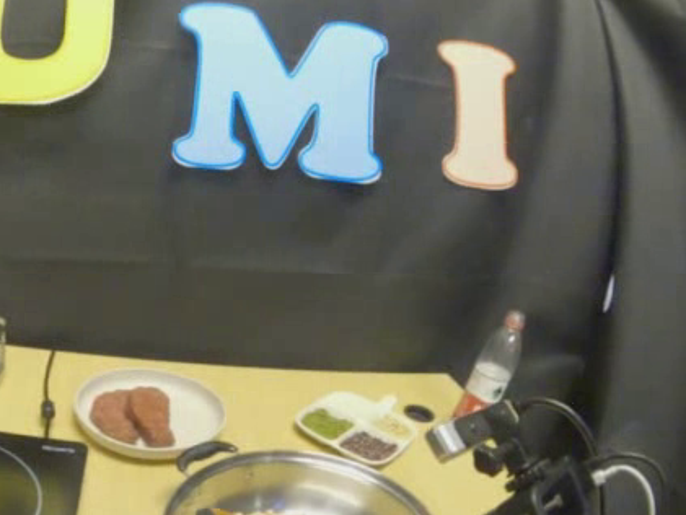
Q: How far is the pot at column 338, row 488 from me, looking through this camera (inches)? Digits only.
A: 23.0
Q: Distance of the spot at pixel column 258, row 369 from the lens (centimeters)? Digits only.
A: 96.7
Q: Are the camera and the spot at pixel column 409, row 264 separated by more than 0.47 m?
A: yes
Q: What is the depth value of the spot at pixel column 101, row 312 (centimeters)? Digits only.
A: 83.8
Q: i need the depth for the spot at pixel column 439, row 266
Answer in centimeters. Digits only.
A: 110.4
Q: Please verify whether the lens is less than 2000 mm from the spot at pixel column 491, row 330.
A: yes
